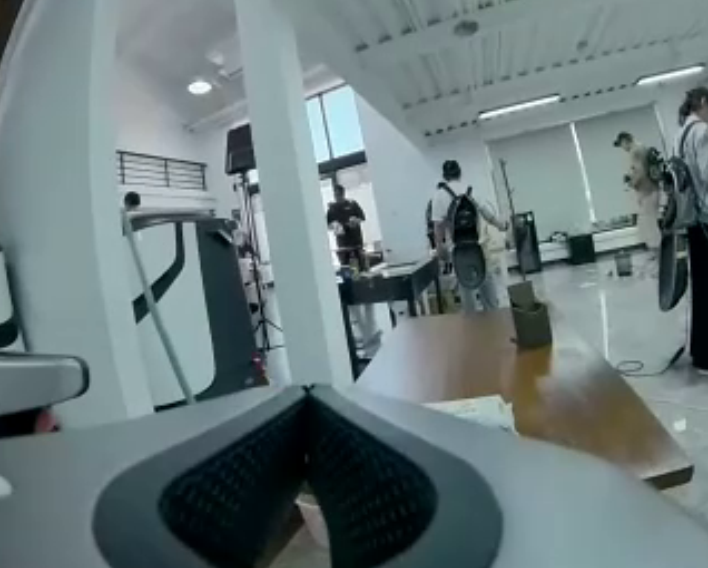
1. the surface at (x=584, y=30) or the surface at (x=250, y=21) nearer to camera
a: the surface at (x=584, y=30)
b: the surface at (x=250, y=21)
b: the surface at (x=250, y=21)
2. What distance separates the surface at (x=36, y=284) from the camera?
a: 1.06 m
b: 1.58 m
a: 1.06 m
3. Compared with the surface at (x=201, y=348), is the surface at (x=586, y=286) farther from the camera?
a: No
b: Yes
b: Yes
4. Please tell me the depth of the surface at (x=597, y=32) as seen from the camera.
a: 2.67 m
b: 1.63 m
a: 2.67 m
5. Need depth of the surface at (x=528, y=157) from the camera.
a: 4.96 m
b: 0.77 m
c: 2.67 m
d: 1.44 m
a: 4.96 m
